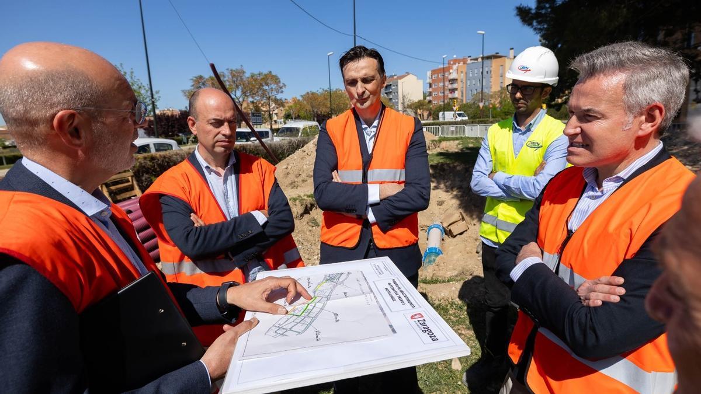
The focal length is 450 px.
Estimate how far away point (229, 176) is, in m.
1.73
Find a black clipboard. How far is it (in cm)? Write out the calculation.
Position in the image: (136, 337)
Edge pixels: (85, 368), (178, 309)
Apparent size = √((178 - 85)² + (368 - 309)²) = 110 px
Real size ≈ 20.7 cm
Distance from the camera = focal length · real size / apparent size = 450 · 20.7 / 110 = 84.7 cm
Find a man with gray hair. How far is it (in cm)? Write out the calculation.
Position in the image: (600, 233)
Edge pixels: (569, 390), (637, 45)
Apparent size = √((637 - 569)² + (390 - 45)²) = 352 px
Real size ≈ 80.4 cm
Distance from the camera = focal length · real size / apparent size = 450 · 80.4 / 352 = 102.8 cm
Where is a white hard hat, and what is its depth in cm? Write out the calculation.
Position in the image: (535, 66)
Edge pixels: (509, 67), (558, 66)
Apparent size = √((558 - 509)² + (67 - 66)²) = 49 px
Real size ≈ 21.4 cm
Distance from the camera = focal length · real size / apparent size = 450 · 21.4 / 49 = 196.5 cm
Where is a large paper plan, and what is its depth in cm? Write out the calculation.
Position in the image: (340, 331)
Edge pixels: (232, 358), (432, 310)
Apparent size = √((432 - 232)² + (358 - 310)²) = 206 px
Real size ≈ 42.1 cm
Distance from the camera = focal length · real size / apparent size = 450 · 42.1 / 206 = 92.0 cm
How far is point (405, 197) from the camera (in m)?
1.66
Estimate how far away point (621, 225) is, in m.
0.94
